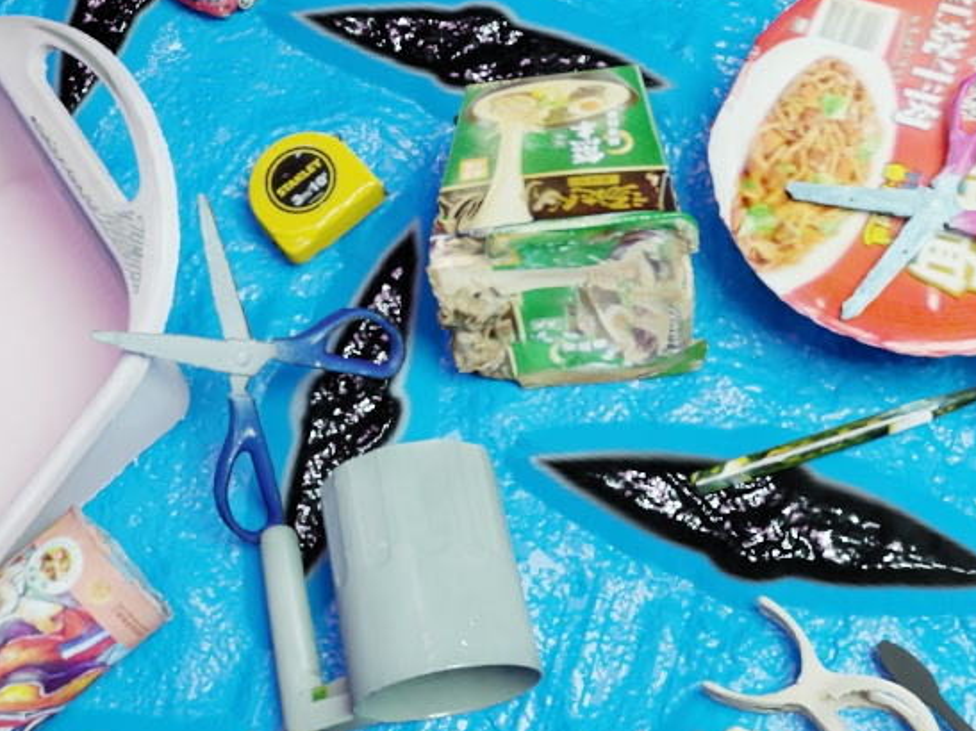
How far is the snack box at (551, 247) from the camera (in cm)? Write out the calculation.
Opposite edges: (567, 73), (567, 384)
Physical span parallel to the image plane: about 13.9 cm
Span in the image = 384 - 73 = 311 px
Focal length: about 1640 px
Depth = focal length * physical span / span in the image = 1640 * 13.9 / 311 = 73.3 cm
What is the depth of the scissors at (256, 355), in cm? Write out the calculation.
Opposite edges: (400, 321), (234, 534)
Physical span parallel to the image plane: about 12.0 cm
Span in the image = sqrt((400 - 234)^2 + (534 - 321)^2) = 270 px
Depth = focal length * physical span / span in the image = 1640 * 12.0 / 270 = 72.9 cm
